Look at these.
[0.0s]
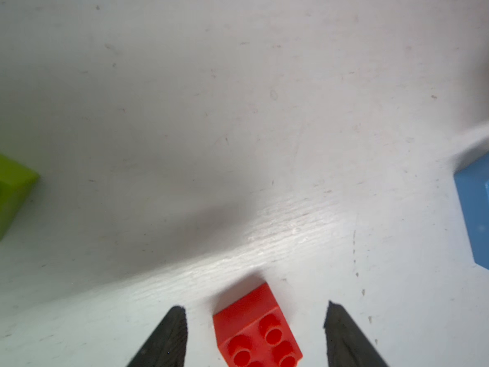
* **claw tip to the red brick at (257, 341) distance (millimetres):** 41
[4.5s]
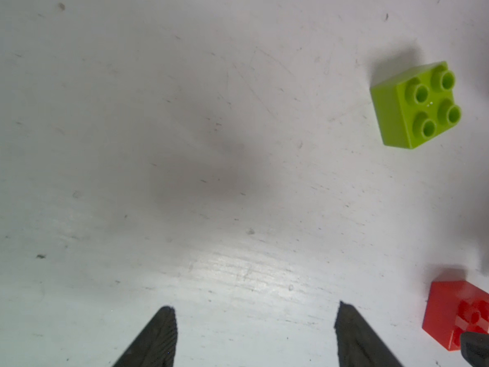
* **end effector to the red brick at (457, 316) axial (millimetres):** 46
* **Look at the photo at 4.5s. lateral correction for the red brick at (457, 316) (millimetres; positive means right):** 117
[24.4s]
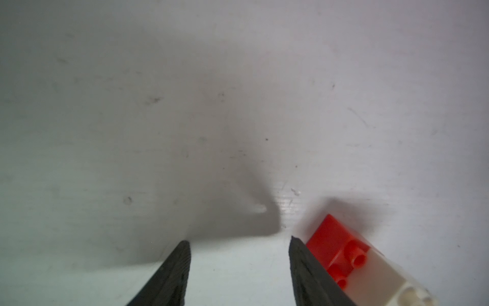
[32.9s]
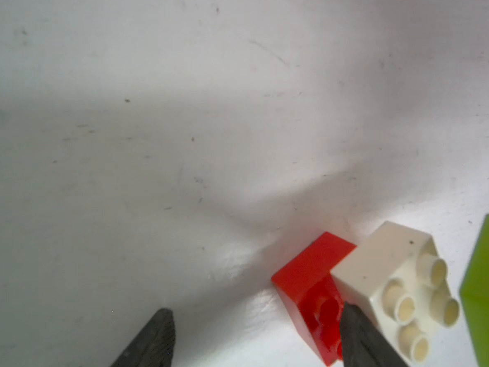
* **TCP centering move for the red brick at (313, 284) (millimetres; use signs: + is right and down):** (17, -14)
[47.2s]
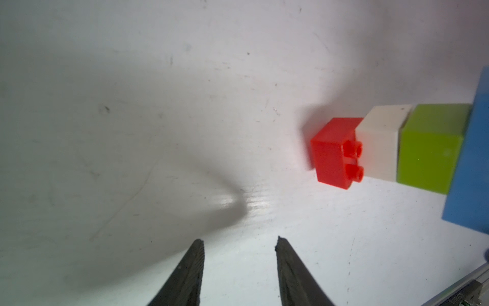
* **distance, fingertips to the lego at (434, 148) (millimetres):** 100
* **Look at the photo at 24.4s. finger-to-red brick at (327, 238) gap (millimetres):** 50
